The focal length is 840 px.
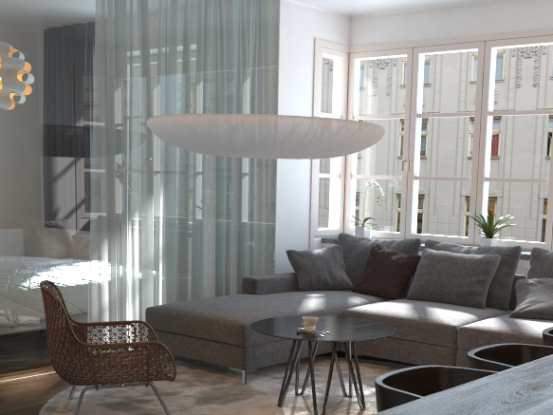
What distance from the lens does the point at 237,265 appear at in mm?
6852

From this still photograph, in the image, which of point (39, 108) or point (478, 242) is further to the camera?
point (478, 242)

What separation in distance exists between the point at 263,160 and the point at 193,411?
2880mm

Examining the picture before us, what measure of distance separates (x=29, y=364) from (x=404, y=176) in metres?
3.60

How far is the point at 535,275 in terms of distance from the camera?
19.3 feet

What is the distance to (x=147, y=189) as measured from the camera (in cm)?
615

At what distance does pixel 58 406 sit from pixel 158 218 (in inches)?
74.2

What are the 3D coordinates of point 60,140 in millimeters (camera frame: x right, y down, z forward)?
(-1386, -420, 5613)

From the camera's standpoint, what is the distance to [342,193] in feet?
25.8

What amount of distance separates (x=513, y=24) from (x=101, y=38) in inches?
125

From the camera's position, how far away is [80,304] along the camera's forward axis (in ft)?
18.8

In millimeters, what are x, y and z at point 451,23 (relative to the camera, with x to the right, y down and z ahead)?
(1454, -1516, 7135)

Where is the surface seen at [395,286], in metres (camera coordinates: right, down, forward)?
(0.92, 0.60, 6.42)

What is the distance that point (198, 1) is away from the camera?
6470 millimetres

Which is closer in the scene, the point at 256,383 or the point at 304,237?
the point at 256,383

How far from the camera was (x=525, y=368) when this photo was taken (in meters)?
2.79

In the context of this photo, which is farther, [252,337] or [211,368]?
[211,368]

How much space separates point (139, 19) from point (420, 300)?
9.30ft

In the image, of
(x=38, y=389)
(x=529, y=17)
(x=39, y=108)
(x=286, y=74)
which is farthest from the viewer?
(x=286, y=74)

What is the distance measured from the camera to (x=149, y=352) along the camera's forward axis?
4381 mm

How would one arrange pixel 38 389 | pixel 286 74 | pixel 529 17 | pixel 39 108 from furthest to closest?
pixel 286 74, pixel 529 17, pixel 39 108, pixel 38 389

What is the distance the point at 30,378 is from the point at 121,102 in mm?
1961

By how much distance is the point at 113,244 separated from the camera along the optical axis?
19.5 feet
